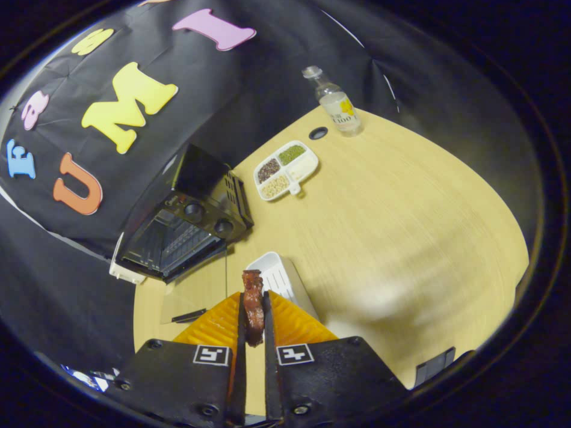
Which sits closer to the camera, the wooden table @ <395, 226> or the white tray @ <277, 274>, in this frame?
wooden table
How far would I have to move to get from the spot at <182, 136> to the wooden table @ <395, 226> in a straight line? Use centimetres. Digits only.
70.1
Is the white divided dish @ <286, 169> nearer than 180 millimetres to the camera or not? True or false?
false
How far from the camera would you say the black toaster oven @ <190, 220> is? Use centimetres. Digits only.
32.5
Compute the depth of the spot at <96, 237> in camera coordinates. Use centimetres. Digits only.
64.7
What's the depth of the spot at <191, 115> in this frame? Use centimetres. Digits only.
53.0
